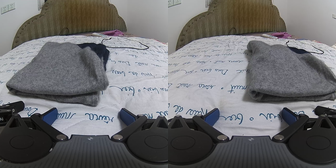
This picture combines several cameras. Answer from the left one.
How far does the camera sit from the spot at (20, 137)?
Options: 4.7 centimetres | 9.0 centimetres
4.7 centimetres

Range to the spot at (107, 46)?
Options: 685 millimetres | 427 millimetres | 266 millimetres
427 millimetres

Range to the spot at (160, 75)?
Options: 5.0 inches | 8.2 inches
8.2 inches

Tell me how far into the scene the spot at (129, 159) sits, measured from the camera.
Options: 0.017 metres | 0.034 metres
0.034 metres

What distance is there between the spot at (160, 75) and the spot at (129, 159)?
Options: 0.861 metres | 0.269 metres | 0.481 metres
0.269 metres

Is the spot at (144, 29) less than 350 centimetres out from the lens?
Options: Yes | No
Yes

